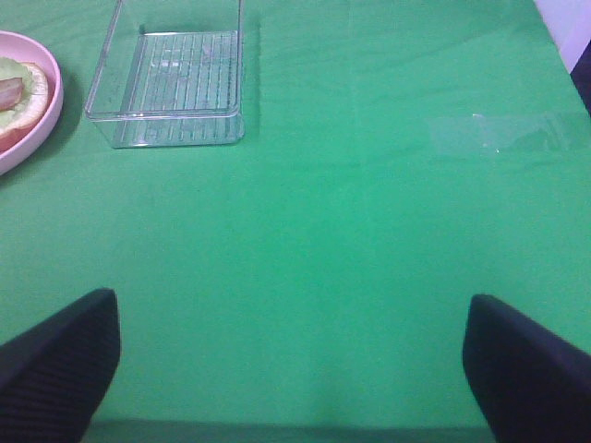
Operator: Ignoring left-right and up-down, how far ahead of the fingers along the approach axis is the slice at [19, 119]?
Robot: About 12.9 in, forward only.
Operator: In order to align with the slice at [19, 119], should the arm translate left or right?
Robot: Left for the slice at [19, 119].
